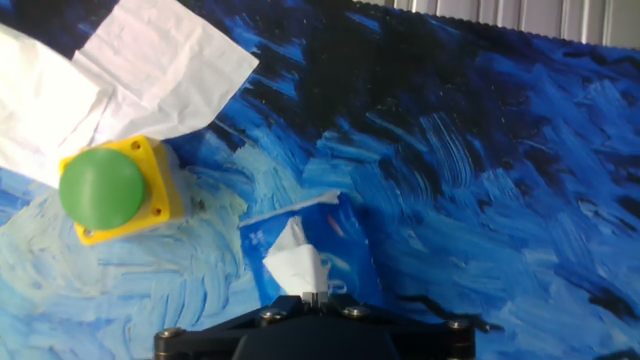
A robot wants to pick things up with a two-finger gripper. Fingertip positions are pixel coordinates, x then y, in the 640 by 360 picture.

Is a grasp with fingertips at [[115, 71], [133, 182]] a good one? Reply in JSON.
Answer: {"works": false, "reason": "finger_hits_object"}

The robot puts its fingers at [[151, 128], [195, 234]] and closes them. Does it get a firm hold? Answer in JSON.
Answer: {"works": false, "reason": "slips"}

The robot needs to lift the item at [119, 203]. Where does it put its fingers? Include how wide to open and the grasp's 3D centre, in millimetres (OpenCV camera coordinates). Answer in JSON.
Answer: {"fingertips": [[107, 132], [140, 244]], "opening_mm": 90, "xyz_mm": [-152, 9, 347]}

